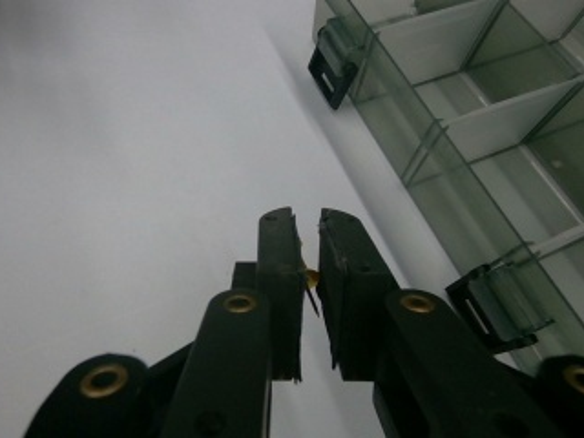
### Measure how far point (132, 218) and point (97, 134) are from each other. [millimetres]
The distance is about 47 mm.

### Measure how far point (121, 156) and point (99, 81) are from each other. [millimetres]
The distance is about 47 mm.

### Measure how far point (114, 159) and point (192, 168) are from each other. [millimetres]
The distance is about 35 mm.

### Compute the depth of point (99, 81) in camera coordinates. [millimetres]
It's about 187 mm away.

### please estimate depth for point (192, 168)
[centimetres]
About 17.0 cm.

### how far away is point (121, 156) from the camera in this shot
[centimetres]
Close to 17.0 cm.

